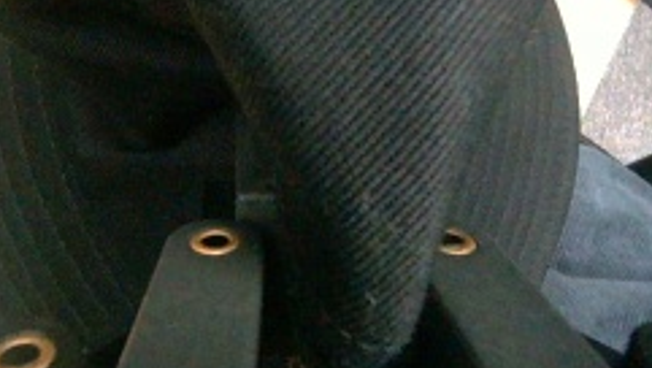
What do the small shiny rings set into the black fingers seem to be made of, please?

Brass-coloured metal

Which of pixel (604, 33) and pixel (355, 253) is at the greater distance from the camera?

pixel (604, 33)

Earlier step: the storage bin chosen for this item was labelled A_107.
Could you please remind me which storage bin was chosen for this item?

The storage bin chosen for this item was A_107.

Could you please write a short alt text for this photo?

A close-up of a dark, ribbed item with a curved, stitched brim, seen between two black gripper fingers.

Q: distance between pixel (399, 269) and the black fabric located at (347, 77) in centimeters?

2.2

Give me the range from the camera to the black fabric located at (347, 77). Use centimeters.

6.0

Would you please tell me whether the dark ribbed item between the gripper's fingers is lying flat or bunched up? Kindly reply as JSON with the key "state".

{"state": "bunched up"}

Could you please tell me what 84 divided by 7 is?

84 divided by 7 is 12.

